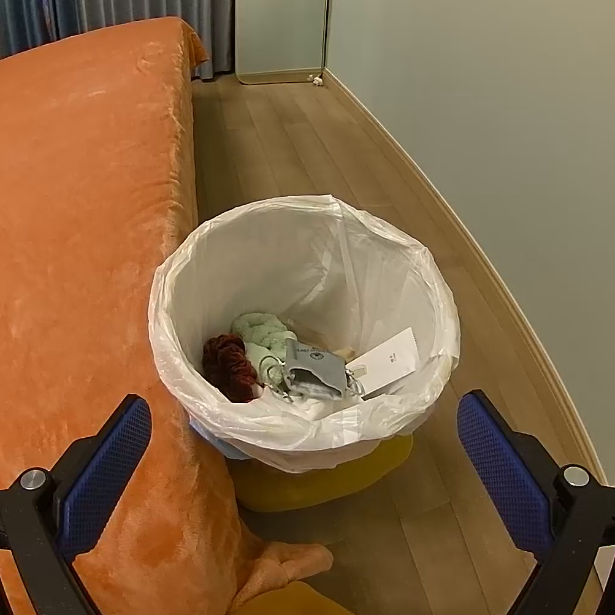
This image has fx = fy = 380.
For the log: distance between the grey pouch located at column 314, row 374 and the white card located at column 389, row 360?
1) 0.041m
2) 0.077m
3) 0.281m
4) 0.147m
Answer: 2)
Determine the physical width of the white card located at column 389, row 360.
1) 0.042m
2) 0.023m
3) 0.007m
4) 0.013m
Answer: 1)
